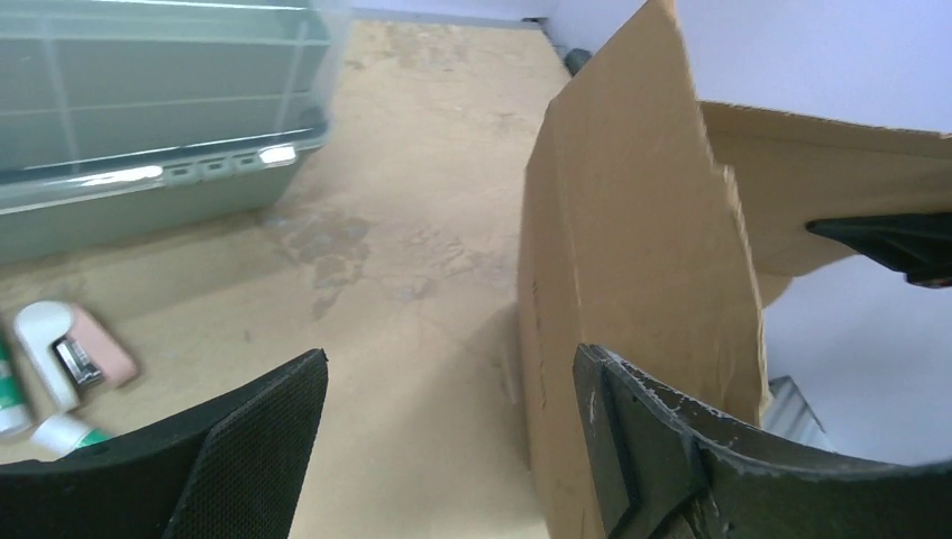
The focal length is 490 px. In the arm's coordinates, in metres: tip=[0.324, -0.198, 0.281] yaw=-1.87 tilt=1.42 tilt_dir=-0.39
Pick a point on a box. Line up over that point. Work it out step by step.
Box: pixel (683, 184)
Going straight down, the gripper lands at: (284, 476)
Offset right in the image ≈ 0.050 m
Offset up in the image ≈ 0.048 m
Image right, in the arm's axes = (cos(yaw), sin(yaw)) = (cos(-1.87), sin(-1.87)) = (-0.295, -0.956)
Image up, in the arm's axes = (-sin(yaw), cos(yaw)) = (0.956, -0.295)
Move = offset right × image right + offset up × image up = 0.050 × (-0.295, -0.956) + 0.048 × (0.956, -0.295) = (0.031, -0.062) m
Goal = tip + move = (0.324, -0.198) + (0.031, -0.062) = (0.355, -0.260) m
Distance to move = √(0.031² + (-0.062)²) = 0.069 m
Lined up to begin with (within 0.02 m)? 0.069 ≥ 0.02, so no
